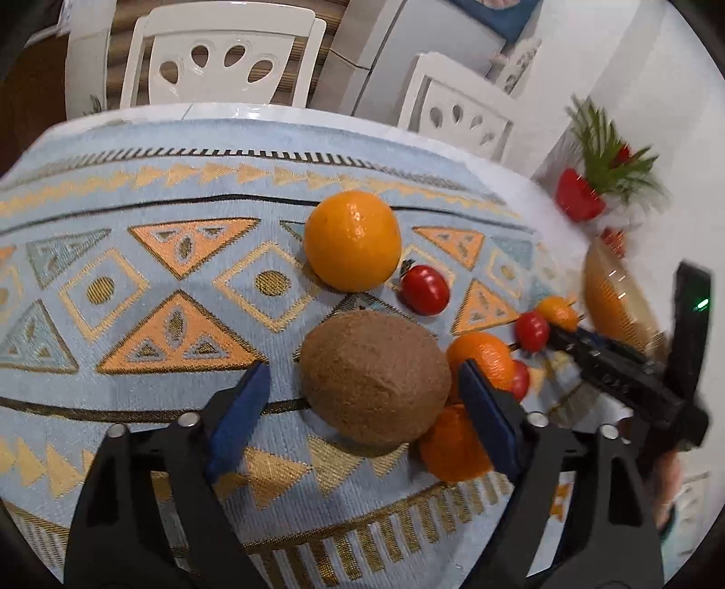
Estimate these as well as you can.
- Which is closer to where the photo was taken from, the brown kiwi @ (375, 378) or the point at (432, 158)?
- The brown kiwi @ (375, 378)
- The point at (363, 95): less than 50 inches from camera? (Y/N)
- Y
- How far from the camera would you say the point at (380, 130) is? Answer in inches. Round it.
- 15 inches
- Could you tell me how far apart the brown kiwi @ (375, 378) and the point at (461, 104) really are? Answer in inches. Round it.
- 26 inches
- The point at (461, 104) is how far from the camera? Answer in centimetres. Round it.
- 51 centimetres
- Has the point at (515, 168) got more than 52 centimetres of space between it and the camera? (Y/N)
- Y
